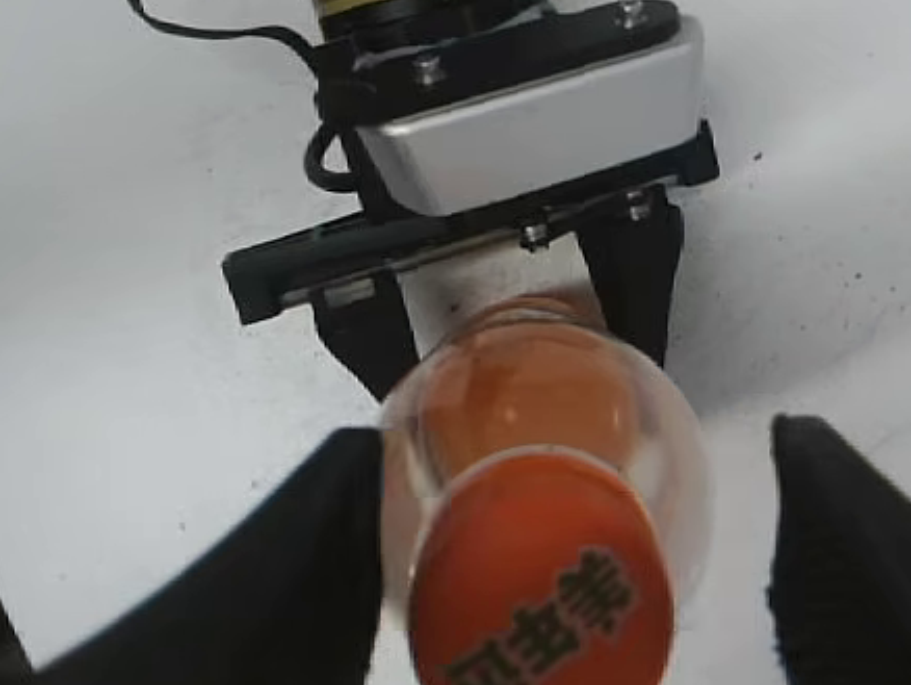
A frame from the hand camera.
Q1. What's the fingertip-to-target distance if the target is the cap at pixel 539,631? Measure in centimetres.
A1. 1.9 cm.

